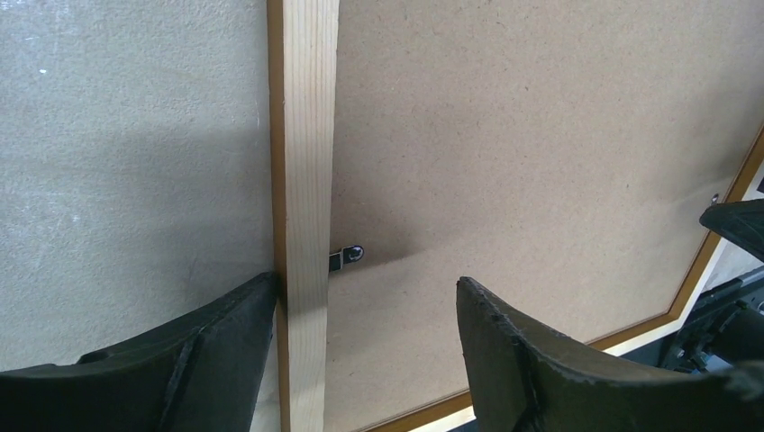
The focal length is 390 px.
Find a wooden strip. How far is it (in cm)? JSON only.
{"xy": [301, 18], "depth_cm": 10.5}
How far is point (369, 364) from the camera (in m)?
0.195
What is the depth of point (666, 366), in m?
0.414
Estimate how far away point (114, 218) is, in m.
0.116
